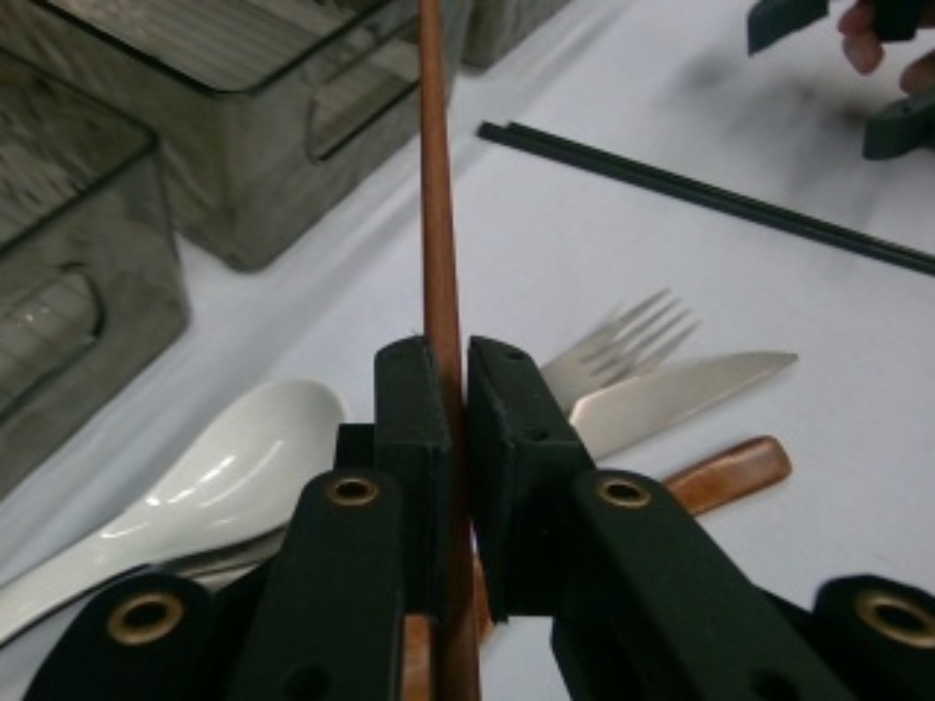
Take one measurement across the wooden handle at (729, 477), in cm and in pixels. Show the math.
Real size ≈ 1.5 cm
Endpoints: (719, 452), (738, 498)
Size in the image = √((738 - 719)² + (498 - 452)²) = 50 px
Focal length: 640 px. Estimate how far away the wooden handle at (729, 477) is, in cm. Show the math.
Distance from the camera = focal length × real size / size in the image = 640 × 1.5 / 50 = 19.2 cm
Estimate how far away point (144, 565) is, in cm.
16.5
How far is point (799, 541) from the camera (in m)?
0.20
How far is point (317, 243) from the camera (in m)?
0.25
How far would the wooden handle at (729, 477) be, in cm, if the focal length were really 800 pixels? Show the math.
Distance from the camera = focal length × real size / size in the image = 800 × 1.5 / 50 = 24.0 cm
